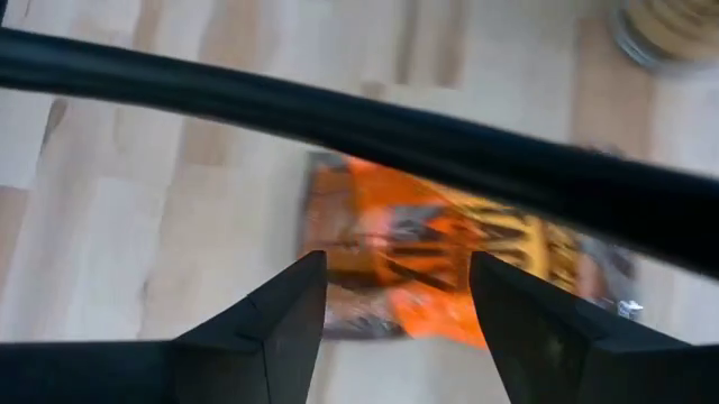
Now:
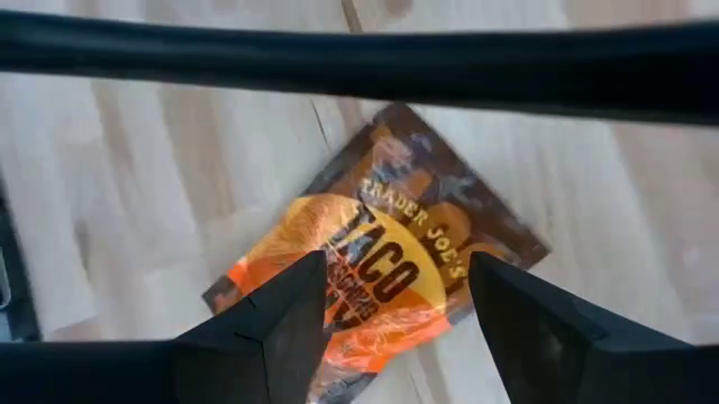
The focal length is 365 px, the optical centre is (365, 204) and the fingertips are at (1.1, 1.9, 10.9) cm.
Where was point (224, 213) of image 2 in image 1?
[208, 163]
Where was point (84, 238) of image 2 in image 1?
[61, 111]
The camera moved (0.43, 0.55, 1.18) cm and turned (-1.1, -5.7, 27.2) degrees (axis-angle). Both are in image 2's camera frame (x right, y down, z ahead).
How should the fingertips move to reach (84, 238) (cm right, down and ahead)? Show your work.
Same point in image 1: (61, 111)
Lens distortion: small
Without the rotation = (61, 111) rotated by (1.1, 5.7, -27.2) degrees = (107, 242)
Disparity in x = 107 - 84 = 23 px
Pixels from centre = 107 - 365 = -258 px
Depth = (focal length × move right - pixels from centre × move ahead) / disparity = (365 × 0.43 - (-258) × 1.18) / 23 = (156.95 - (-304.44)) / 23 = 461.39 / 23 = 20.1 cm
Right of the camera ≈ -15.7 cm
Down from the camera ≈ 1.9 cm
Offset = (right, down, depth) - fingertips = (-15.7, 1.9, 20.1) - (1.1, 1.9, 10.9) = (-16.8, 0.0, 9.2) cm
Between the fingers? no
